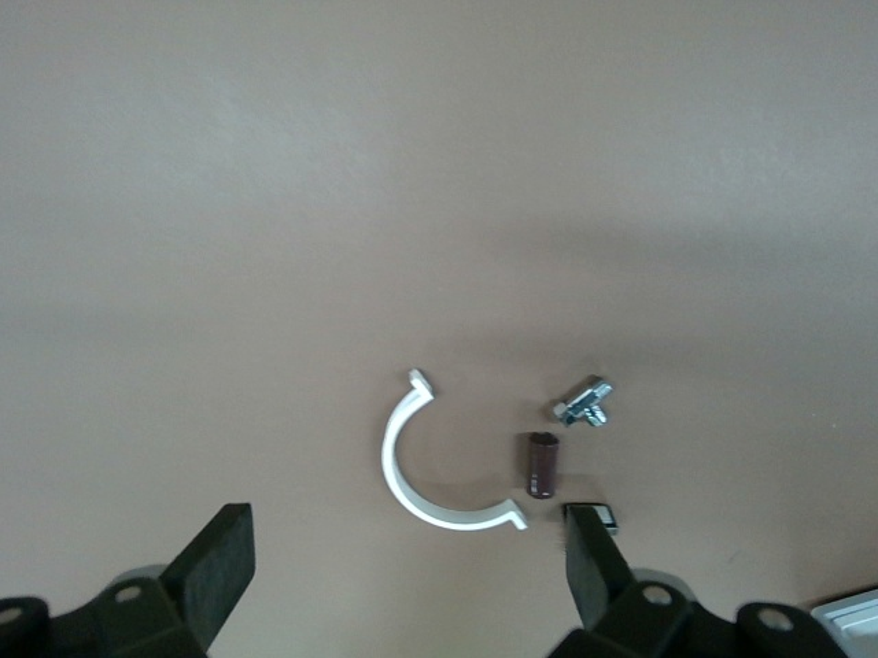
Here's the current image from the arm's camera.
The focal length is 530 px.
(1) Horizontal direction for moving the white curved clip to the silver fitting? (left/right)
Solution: Right.
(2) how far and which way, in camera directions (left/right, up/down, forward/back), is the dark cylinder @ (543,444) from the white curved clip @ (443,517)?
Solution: 9.9 cm to the right; 8.2 cm up; 2.9 cm back.
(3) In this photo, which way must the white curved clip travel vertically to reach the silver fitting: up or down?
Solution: Up.
